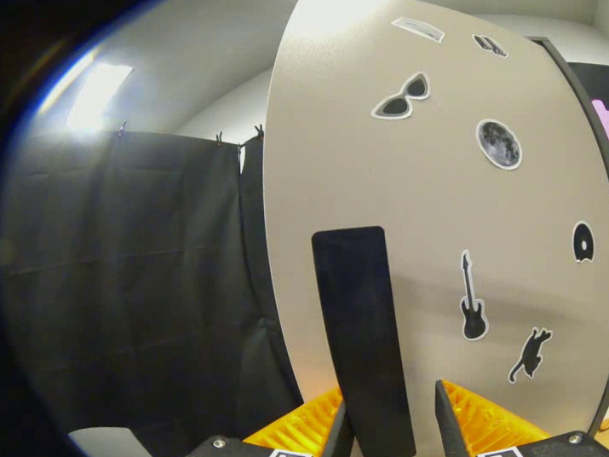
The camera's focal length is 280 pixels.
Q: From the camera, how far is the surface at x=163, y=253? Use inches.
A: 40.2
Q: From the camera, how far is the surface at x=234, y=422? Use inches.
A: 36.1
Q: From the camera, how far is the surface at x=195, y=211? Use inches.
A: 44.9
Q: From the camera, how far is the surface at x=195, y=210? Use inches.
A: 44.9
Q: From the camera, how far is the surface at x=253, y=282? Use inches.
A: 45.6
